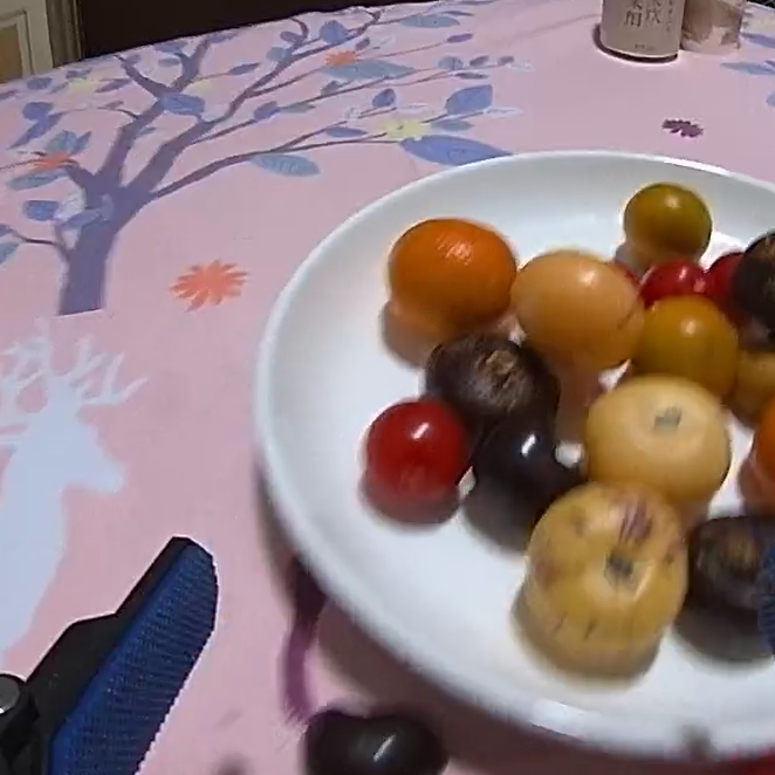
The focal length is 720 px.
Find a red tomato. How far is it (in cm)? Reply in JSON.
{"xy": [413, 440], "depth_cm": 19.3}
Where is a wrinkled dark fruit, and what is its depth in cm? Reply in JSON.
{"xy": [375, 768], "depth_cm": 13.7}
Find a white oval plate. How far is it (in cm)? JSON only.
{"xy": [433, 594], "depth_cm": 18.4}
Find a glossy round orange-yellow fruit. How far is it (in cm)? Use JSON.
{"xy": [452, 272], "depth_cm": 23.5}
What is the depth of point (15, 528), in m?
0.200
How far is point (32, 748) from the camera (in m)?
0.062
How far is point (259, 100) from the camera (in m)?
0.458
